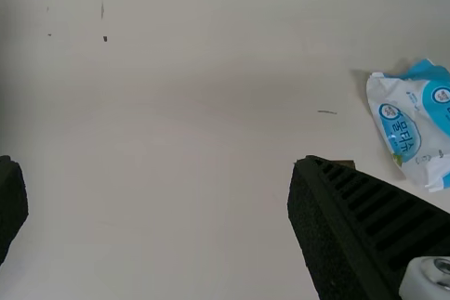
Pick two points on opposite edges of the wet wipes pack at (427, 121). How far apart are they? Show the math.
Physical size ≈ 14.0 cm
Endpoints: (413, 66), (445, 188)
Apparent size = √((445 - 413)² + (188 - 66)²) = 126 px
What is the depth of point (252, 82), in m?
0.401
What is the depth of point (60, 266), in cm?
31.6
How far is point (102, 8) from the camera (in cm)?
40.1
